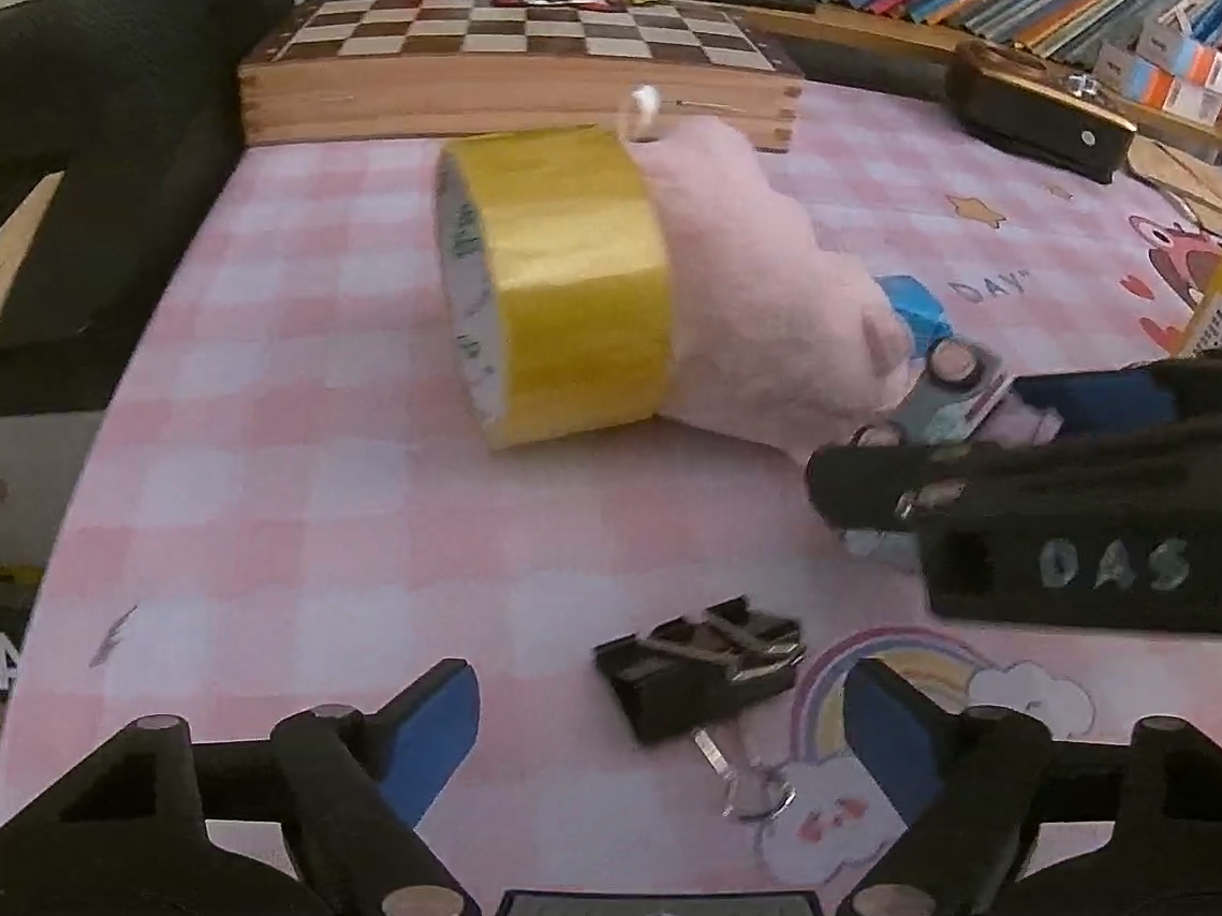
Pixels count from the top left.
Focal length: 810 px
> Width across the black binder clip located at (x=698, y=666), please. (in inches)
1.0 inches wide.
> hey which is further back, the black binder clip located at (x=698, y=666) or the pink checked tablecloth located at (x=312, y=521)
The pink checked tablecloth is the more distant one.
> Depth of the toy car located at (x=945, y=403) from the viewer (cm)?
Around 18.0 centimetres.
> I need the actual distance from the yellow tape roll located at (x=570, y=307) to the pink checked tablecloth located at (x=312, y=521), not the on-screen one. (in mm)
My estimate is 91 millimetres.
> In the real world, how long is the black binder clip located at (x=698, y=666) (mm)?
Looks like 45 millimetres.
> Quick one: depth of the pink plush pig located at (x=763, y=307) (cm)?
Looks like 19.7 centimetres.
